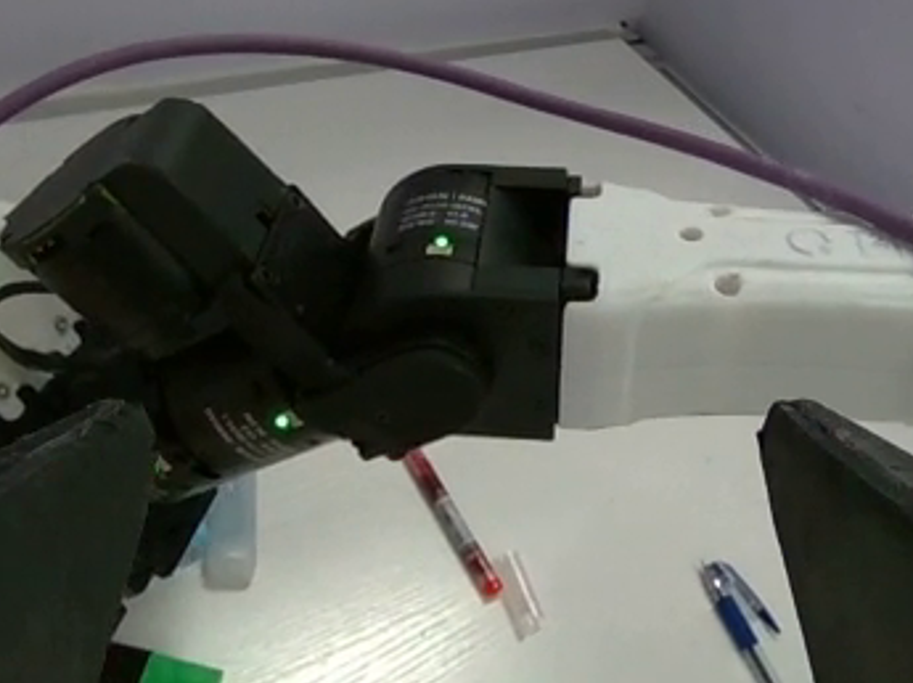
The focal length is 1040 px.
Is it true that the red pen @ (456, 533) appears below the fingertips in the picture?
Yes.
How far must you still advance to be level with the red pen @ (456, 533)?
Approximately 16.8 cm.
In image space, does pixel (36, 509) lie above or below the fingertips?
Below.
